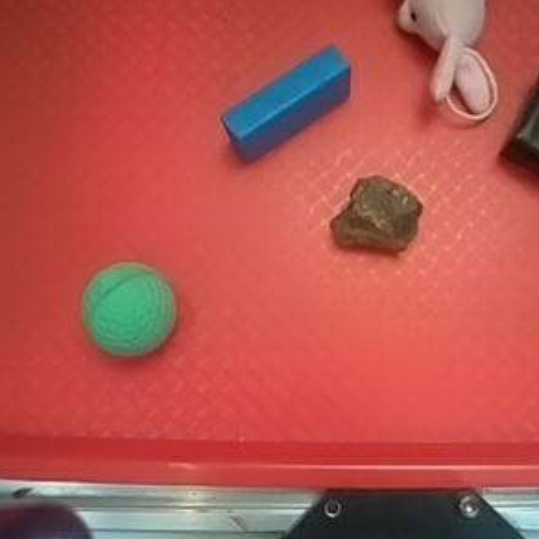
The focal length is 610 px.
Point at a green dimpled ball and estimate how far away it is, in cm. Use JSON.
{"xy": [130, 309], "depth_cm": 25.0}
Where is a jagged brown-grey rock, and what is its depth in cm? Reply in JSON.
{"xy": [375, 213], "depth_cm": 26.1}
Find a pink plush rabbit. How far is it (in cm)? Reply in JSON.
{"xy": [440, 6], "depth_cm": 26.6}
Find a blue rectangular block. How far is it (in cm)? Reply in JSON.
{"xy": [285, 104], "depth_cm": 26.3}
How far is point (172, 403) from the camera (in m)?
0.280
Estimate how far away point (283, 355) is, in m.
0.281
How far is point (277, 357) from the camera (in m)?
0.281
